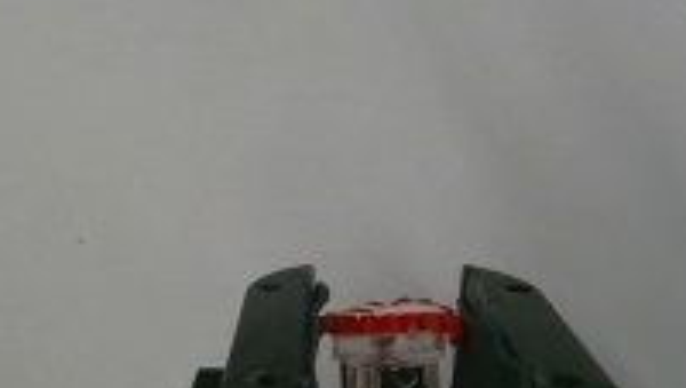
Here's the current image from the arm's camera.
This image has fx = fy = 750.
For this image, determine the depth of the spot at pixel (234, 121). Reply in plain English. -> The spot at pixel (234, 121) appears at a camera distance of 15.6 cm.
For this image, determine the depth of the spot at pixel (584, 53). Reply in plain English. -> The spot at pixel (584, 53) appears at a camera distance of 15.4 cm.
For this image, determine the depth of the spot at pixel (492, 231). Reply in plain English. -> The spot at pixel (492, 231) appears at a camera distance of 14.3 cm.
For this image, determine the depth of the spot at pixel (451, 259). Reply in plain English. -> The spot at pixel (451, 259) appears at a camera distance of 14.1 cm.
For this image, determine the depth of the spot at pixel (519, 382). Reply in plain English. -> The spot at pixel (519, 382) appears at a camera distance of 7.4 cm.
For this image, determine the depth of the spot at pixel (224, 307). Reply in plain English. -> The spot at pixel (224, 307) appears at a camera distance of 14.2 cm.
